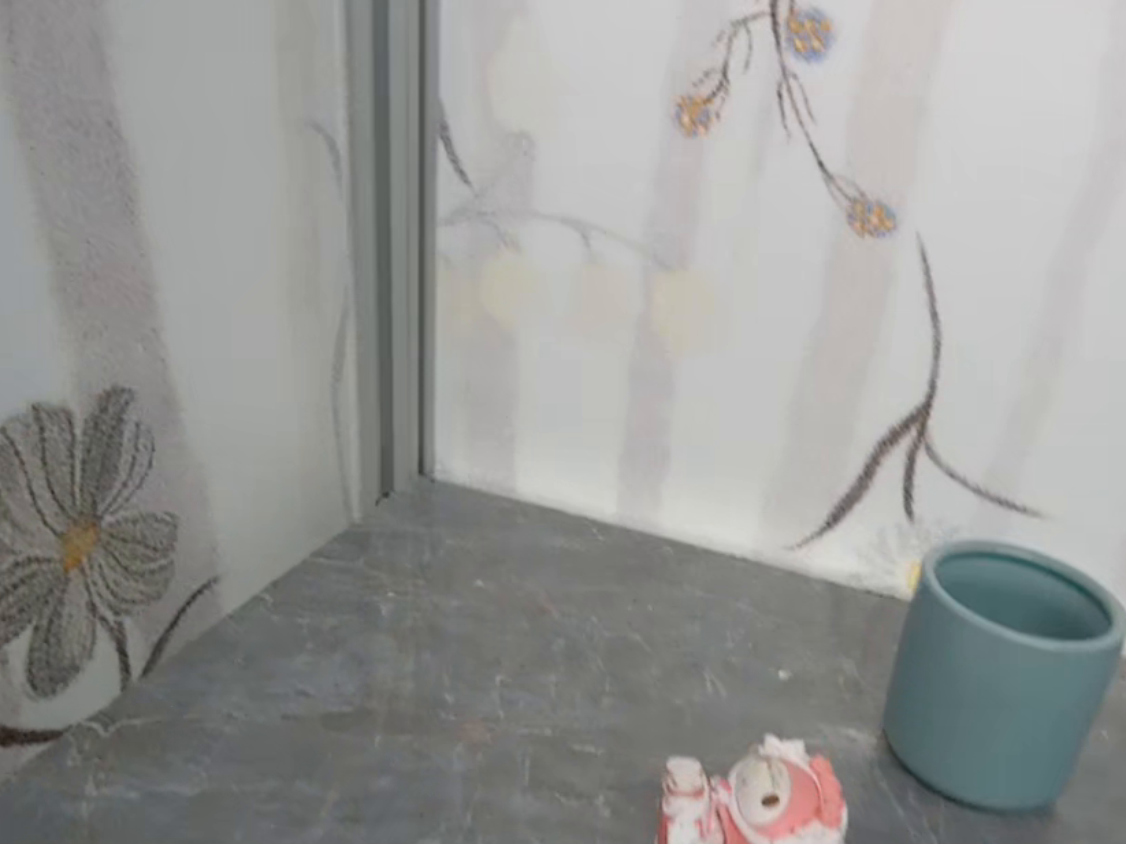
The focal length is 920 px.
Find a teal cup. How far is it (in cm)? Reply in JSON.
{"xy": [1000, 691], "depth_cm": 32.0}
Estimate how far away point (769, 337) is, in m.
0.49
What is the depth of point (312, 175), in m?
0.45
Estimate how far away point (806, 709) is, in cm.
38.9
